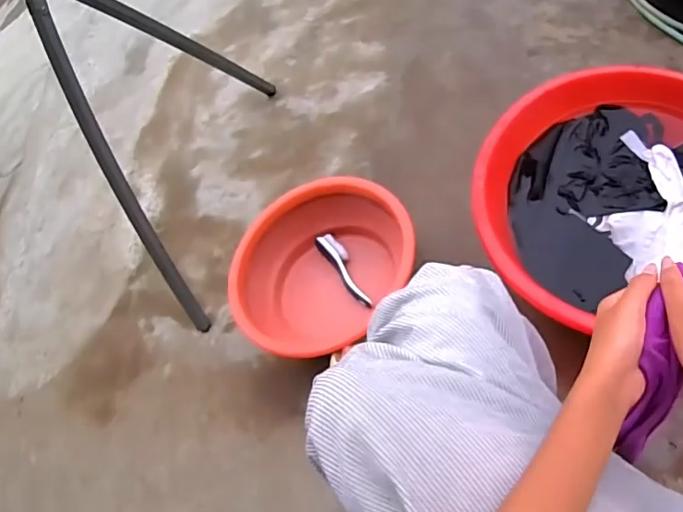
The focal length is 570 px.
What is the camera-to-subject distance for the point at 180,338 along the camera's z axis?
126.2 centimetres

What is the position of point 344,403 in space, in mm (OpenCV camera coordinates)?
(0, 107, 409)

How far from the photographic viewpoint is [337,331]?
40.17 inches

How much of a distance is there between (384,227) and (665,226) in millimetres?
539

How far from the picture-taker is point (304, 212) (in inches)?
44.92

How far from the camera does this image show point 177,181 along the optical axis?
152.6 centimetres

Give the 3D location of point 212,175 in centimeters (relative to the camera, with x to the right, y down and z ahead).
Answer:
(-35.2, -22.0, 149.1)

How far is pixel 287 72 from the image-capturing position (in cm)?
162.7

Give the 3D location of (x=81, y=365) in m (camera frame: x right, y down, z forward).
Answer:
(-0.710, 0.248, 1.387)

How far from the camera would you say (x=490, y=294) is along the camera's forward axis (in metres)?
0.557

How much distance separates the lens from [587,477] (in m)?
0.339

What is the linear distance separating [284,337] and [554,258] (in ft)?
1.665

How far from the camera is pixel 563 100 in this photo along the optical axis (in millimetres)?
1016

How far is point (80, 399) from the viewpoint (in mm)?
1326
